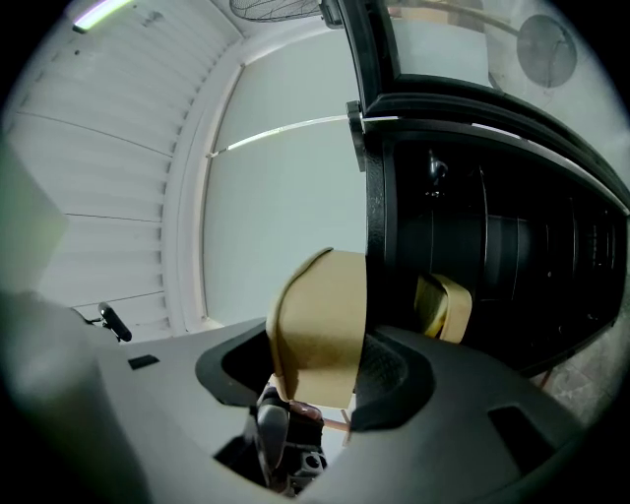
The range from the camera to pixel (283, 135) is 964mm.
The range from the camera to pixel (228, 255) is 1123mm.
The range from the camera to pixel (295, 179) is 933mm.
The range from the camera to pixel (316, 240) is 892mm.
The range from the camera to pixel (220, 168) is 1176mm.
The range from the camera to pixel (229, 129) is 1158mm.
